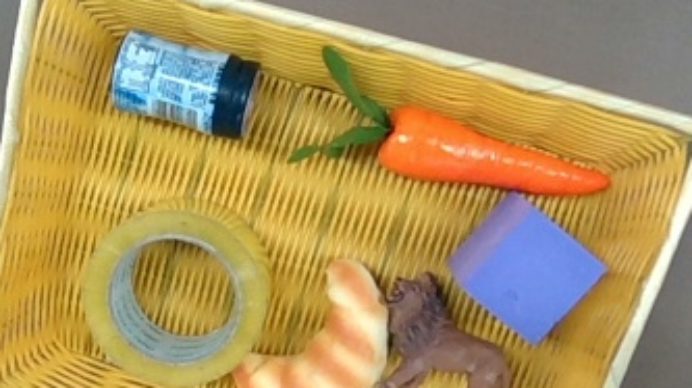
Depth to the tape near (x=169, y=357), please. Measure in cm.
50.8 cm
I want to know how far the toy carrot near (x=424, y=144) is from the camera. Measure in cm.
47.2 cm
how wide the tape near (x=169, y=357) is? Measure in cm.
11.1 cm
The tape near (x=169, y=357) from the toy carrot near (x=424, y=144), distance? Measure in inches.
8.1 in
